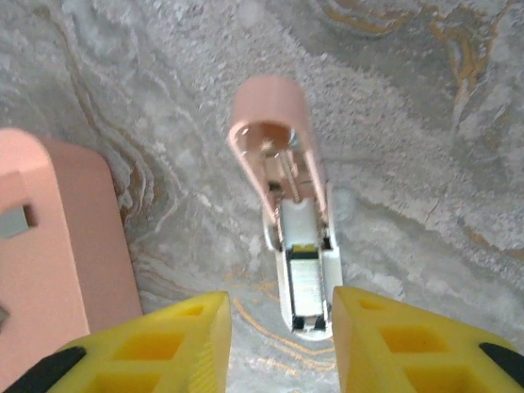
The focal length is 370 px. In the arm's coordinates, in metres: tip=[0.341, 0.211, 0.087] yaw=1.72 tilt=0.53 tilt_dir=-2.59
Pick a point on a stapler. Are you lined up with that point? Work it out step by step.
Stapler: at (300, 261)
Where the gripper would land: (310, 262)
Error right in the image ≈ -0.005 m
Error up in the image ≈ 0.000 m
Image right, in the arm's axes = (cos(yaw), sin(yaw)) = (cos(1.72), sin(1.72)) = (-0.149, 0.989)
Image up, in the arm's axes = (-sin(yaw), cos(yaw)) = (-0.989, -0.149)
Move = error right * image right + error up * image up = -0.005 * (-0.149, 0.989) + 0.000 * (-0.989, -0.149) = (0.001, -0.005) m
New position = tip + move = (0.341, 0.211) + (0.001, -0.005) = (0.342, 0.206) m
Distance to move = sqrt(0.001^2 + (-0.005)^2) = 0.005 m
Lined up (within 0.02 m)? 0.005 < 0.02, so yes
